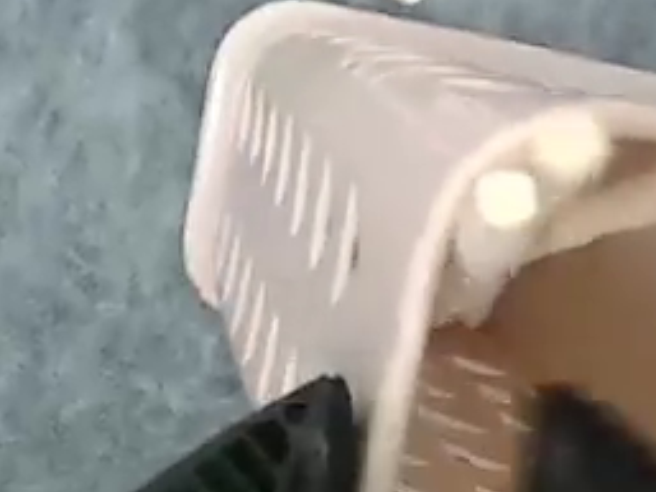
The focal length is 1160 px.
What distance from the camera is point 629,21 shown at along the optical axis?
0.288 m

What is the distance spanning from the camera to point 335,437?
0.127 m

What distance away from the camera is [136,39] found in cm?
25.9

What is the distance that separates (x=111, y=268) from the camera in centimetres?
27.1

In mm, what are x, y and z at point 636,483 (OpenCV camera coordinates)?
(30, 23, 112)

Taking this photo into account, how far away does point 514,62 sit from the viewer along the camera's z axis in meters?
0.280

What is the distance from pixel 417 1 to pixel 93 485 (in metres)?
0.139

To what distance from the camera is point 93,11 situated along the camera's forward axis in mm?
256

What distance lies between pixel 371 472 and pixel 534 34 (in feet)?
0.576

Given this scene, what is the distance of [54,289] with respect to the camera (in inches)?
10.59

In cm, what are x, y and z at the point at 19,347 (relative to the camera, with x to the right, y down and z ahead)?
(-7.0, 2.3, 27.0)

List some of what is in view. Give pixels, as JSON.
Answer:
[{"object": "basket", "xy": [305, 172]}]

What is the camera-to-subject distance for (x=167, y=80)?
26.3 cm
